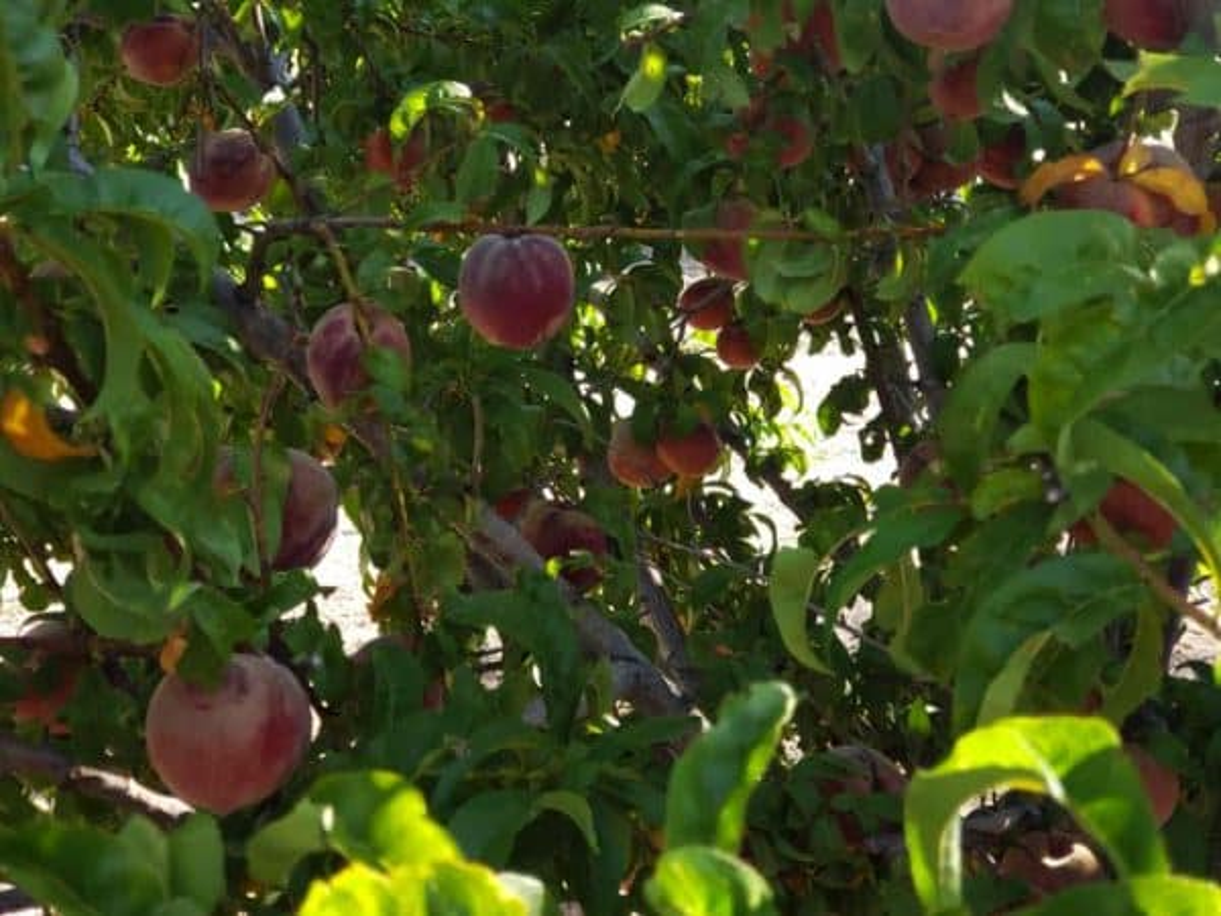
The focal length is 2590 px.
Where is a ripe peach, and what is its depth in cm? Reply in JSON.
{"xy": [228, 733], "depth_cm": 122.9}
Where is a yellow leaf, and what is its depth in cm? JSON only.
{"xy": [1175, 188], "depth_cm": 130.9}
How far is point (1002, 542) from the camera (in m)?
1.032
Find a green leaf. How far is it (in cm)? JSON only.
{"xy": [1032, 623], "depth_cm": 99.2}
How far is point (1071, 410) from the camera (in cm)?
95.8
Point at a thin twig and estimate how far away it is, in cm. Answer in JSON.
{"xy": [580, 229], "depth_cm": 134.4}
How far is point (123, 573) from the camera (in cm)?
111.8
